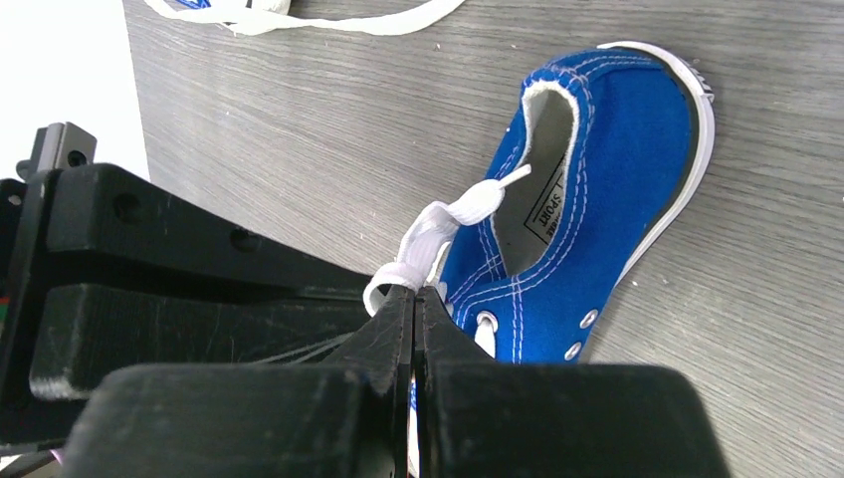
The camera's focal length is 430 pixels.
Operator: Left or right: where is the shoe at (610, 134) relative to the jaws?
Robot: right
